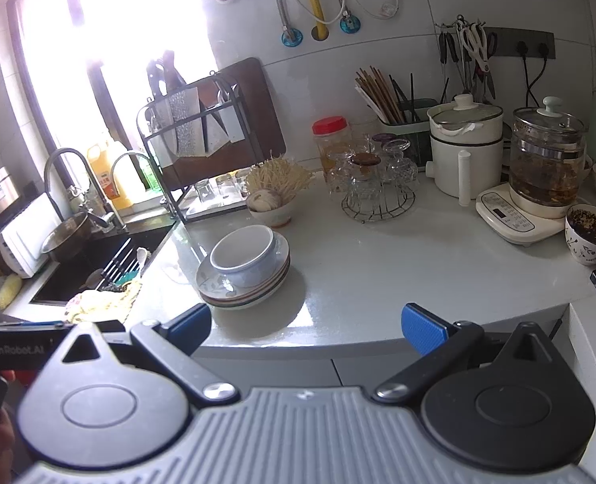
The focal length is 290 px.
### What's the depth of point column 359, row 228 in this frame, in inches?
23.6 in.

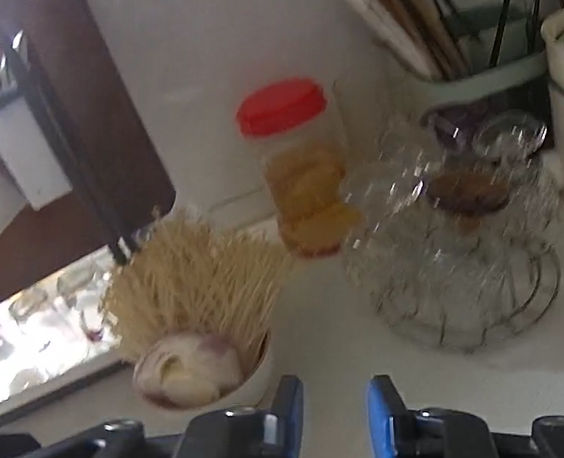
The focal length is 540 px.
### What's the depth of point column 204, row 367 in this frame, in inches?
14.4 in.

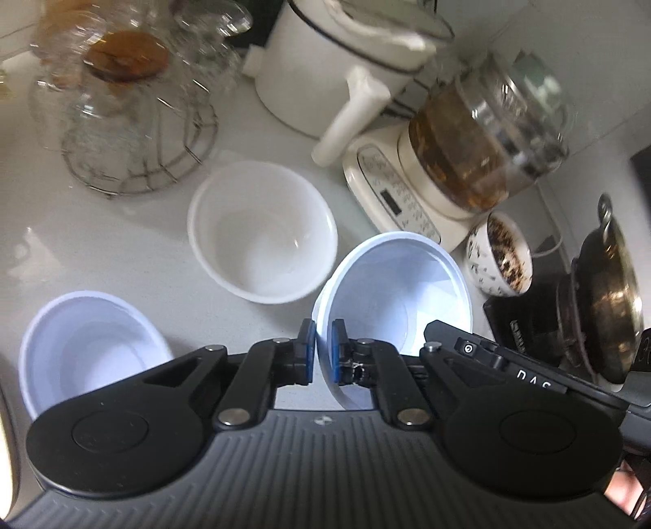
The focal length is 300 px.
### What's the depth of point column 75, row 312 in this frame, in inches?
6.4 in.

